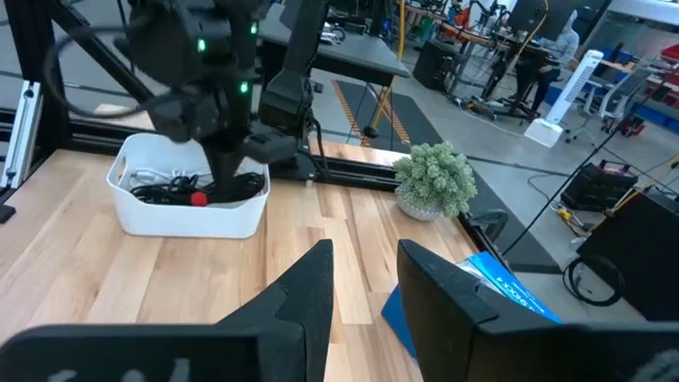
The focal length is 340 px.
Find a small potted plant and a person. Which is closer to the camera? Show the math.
Small potted plant: pixel (435, 180), depth ≈ 57.5 cm
Person: pixel (567, 44), depth ≈ 409.7 cm
Compare the depths: 57.5 < 409.7
Closer: small potted plant
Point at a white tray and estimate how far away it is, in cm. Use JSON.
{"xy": [191, 218], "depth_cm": 44.1}
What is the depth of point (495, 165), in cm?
331.3
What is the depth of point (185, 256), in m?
0.45
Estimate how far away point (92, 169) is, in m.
0.53
